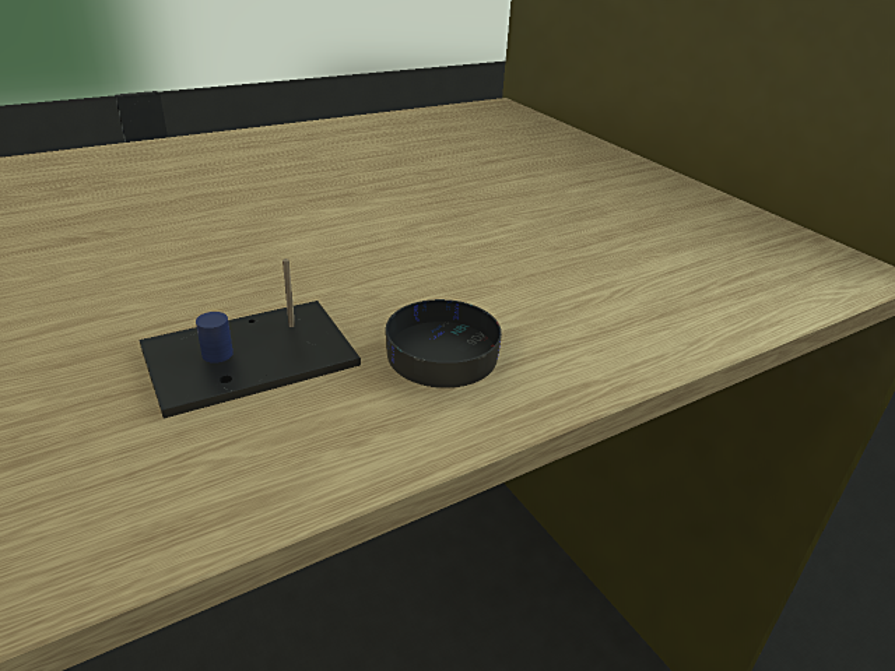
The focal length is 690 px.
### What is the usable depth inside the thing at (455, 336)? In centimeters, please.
Approximately 2.2cm.

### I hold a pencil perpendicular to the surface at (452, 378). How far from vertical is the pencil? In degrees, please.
Approximately 86°.

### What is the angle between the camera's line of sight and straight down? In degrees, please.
Approximately 57°.

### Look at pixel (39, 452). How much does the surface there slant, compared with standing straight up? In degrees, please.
Approximately 90°.

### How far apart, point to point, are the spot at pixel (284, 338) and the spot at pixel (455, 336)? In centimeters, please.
Approximately 15.0cm.

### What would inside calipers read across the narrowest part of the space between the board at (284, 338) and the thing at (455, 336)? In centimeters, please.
Approximately 2.3cm.

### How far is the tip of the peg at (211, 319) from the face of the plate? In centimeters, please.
Approximately 3.4cm.

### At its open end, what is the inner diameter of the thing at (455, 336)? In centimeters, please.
Approximately 9.6cm.

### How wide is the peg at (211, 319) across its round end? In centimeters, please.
Approximately 2.5cm.

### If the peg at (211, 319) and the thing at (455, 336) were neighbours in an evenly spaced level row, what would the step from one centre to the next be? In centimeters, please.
Approximately 18.9cm.

